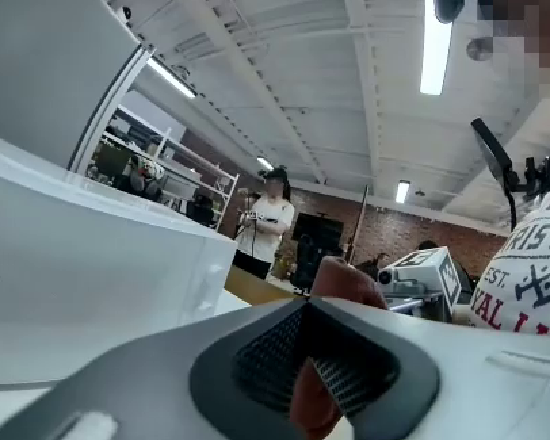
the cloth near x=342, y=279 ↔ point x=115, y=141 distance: 3.41 m
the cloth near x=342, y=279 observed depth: 0.14 m
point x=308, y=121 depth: 3.16 m
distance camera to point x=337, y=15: 1.22 m
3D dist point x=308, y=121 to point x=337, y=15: 1.94 m
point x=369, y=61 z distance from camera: 1.44 m
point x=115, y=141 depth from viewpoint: 2.41 m
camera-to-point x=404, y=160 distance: 3.09 m
